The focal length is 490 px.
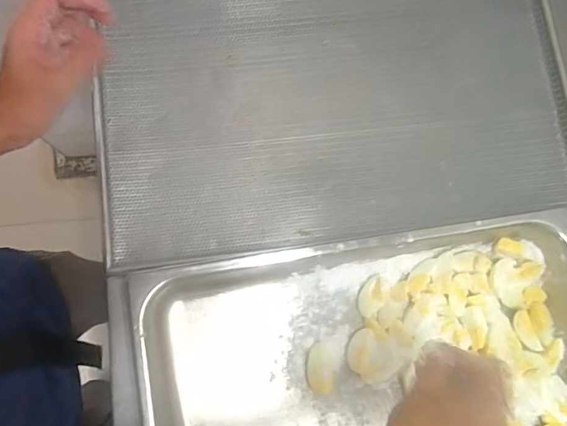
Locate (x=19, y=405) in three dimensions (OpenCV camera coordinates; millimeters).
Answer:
(-244, 177, 432)

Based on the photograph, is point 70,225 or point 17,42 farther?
point 70,225

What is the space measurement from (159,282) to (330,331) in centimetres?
21.7

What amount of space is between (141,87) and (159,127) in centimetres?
6.2

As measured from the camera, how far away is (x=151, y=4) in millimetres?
649

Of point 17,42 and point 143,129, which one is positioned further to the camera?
point 143,129

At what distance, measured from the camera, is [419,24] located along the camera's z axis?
0.702m

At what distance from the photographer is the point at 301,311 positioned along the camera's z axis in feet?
1.987

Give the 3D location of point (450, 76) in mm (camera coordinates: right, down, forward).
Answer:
(227, -187, 691)

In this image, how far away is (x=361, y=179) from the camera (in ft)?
2.061

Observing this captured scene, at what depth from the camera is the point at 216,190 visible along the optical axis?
626mm

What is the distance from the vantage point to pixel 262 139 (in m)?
0.642

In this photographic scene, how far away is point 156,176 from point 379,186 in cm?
28.4

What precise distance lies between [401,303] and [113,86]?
467mm

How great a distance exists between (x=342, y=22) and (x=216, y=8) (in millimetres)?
176

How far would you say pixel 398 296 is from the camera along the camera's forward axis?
2.057 feet

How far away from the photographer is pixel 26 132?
1.272ft

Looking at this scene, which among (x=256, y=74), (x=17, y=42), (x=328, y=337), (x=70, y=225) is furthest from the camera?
(x=70, y=225)

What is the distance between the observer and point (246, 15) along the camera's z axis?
2.185ft

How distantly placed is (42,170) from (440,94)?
1245 mm

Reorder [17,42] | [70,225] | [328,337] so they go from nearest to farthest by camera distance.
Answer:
[17,42]
[328,337]
[70,225]

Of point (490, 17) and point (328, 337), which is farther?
point (490, 17)

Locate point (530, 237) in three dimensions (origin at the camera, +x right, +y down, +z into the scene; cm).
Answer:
(31.1, 3.1, 65.3)
